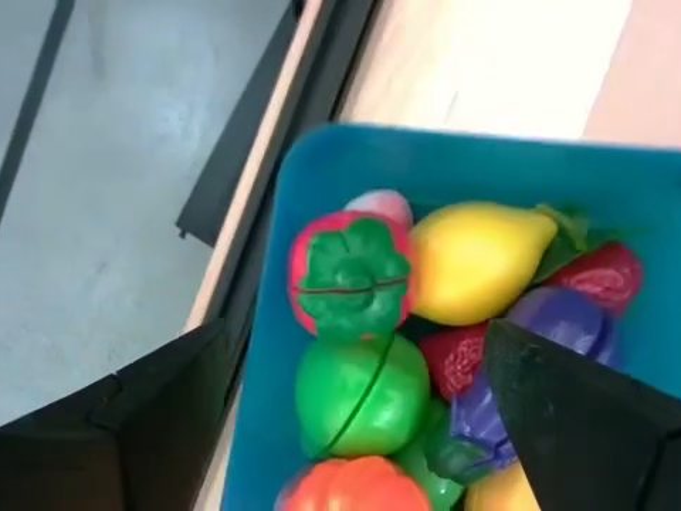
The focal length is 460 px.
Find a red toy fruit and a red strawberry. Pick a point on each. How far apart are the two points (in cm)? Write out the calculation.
Red toy fruit: pixel (351, 253), depth ≈ 13.8 cm
Red strawberry: pixel (603, 274), depth ≈ 14.1 cm
Difference in the image plane ≈ 7.9 cm
Depth difference = 14.1 - 13.8 = 0.3 cm
Distance = √(difference in the image plane² + depth difference²) = √(7.9² + 0.3²) = 7.9 cm
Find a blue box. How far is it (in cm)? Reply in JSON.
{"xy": [663, 193], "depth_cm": 12.6}
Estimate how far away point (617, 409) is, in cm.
6.4
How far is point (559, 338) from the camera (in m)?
0.131
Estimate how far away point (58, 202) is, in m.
1.349
